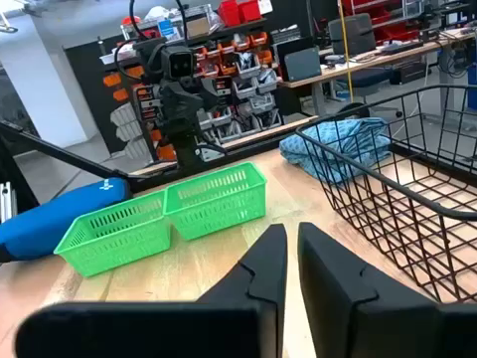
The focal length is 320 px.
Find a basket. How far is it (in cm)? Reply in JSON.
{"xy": [115, 235], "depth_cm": 42.4}
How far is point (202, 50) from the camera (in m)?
2.149
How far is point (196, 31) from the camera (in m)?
2.099
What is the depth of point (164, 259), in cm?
44.4
